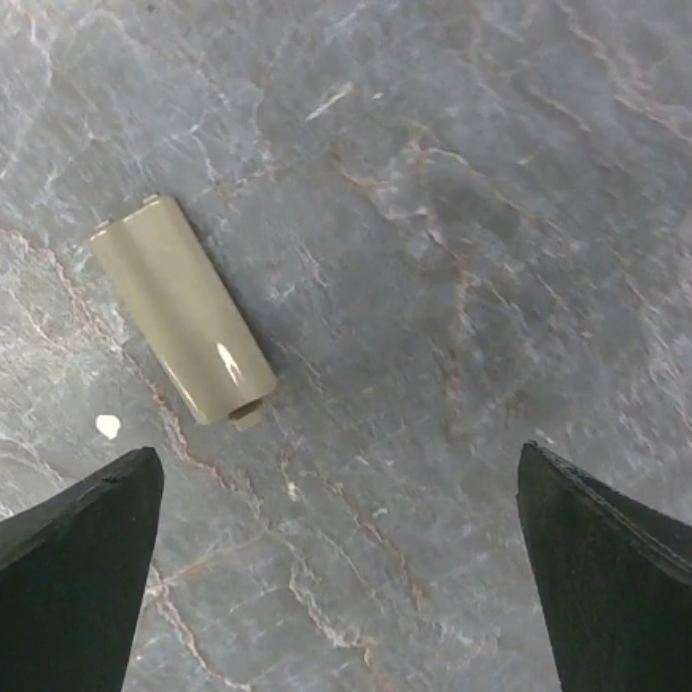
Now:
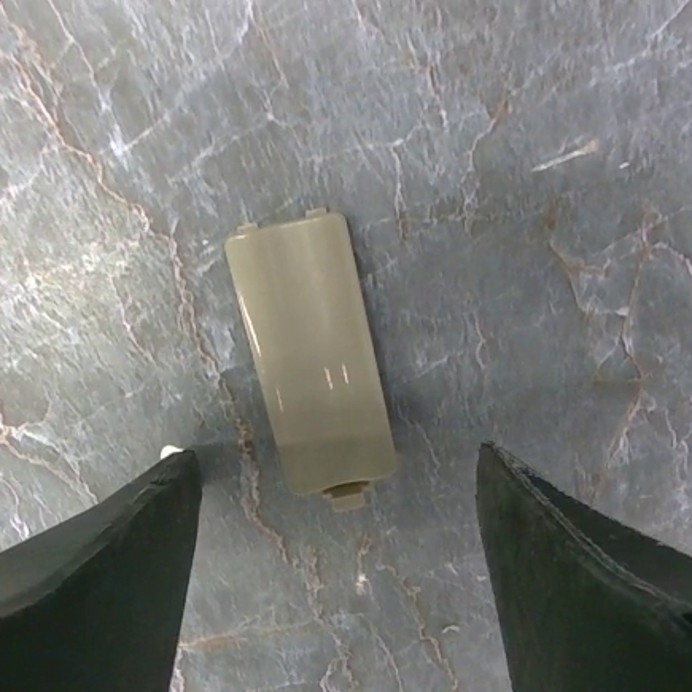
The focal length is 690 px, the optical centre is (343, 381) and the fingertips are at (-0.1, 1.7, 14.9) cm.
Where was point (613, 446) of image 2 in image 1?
[456, 323]
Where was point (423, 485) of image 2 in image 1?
[313, 396]
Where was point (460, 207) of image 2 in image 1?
[261, 164]
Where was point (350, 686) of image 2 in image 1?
[315, 583]
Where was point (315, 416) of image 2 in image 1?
[200, 360]
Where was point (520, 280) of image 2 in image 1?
[330, 208]
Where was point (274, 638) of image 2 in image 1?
[238, 556]
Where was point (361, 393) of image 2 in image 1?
[231, 333]
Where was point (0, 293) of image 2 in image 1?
out of view
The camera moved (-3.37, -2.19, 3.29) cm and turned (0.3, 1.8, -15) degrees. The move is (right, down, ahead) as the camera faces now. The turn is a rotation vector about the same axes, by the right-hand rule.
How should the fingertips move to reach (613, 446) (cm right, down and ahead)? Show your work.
Match in image 1: (456, 323)
Lens distortion: small
Corrected for the turn = (456, 323) rotated by (-0.3, -1.8, 15) degrees = (445, 355)
Shift in x = 445 − 613 = -168 px
Pixels from centre = 445 − 343 = 102 px
Depth = (focal length × move right − pixels from centre × move ahead) ÷ shift = (690 × (-3.37) − 102 × 3.29) ÷ (-168) = (-2325.3 − 335.58) ÷ (-168) = -2660.88 ÷ (-168) = 15.8 cm
Right of the camera = (x − centre x) × depth ÷ focal length = (613 − 343) × 15.8 ÷ 690 = 6.2 cm
Down from the camera = (y − centre y) × depth ÷ focal length = (446 − 381) × 15.8 ÷ 690 = 1.5 cm
From the fingertips = (right, down, depth) − fingertips = (6.2, 1.5, 15.8) − (-0.1, 1.7, 14.9) = (6.3, -0.2, 0.9) cm
Would the fingertips close on that exact spot? no
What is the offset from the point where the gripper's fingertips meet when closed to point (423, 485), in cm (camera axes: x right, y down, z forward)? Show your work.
Match in image 1: (313, 396)
Lens distortion: small
Corrected for the turn = (313, 396) rotated by (-0.3, -1.8, 15) degrees = (288, 388)
Shift in x = 288 − 423 = -135 px
Pixels from centre = 288 − 343 = -55 px
Depth = (focal length × move right − pixels from centre × move ahead) ÷ shift = (690 × (-3.37) − (-55) × 3.29) ÷ (-135) = (-2325.3 − (-180.95)) ÷ (-135) = -2144.35 ÷ (-135) = 15.9 cm
Right of the camera = (x − centre x) × depth ÷ focal length = (423 − 343) × 15.9 ÷ 690 = 1.8 cm
Down from the camera = (y − centre y) × depth ÷ focal length = (485 − 381) × 15.9 ÷ 690 = 2.4 cm
From the fingertips = (right, down, depth) − fingertips = (1.8, 2.4, 15.9) − (-0.1, 1.7, 14.9) = (1.9, 0.7, 1.0) cm
Would the fingertips close on that exact spot? maybe
